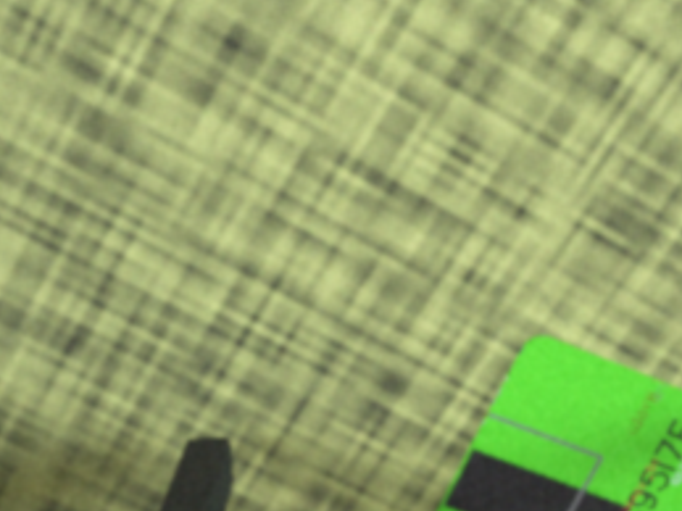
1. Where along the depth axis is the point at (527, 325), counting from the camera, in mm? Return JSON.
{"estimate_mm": 156}
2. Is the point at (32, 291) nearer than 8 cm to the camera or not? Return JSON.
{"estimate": false}
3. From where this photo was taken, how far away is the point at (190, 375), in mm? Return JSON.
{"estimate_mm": 162}
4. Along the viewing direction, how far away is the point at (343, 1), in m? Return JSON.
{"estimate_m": 0.141}
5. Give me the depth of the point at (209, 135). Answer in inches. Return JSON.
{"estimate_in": 5.8}
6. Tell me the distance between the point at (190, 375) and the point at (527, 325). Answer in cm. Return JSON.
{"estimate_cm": 5.0}
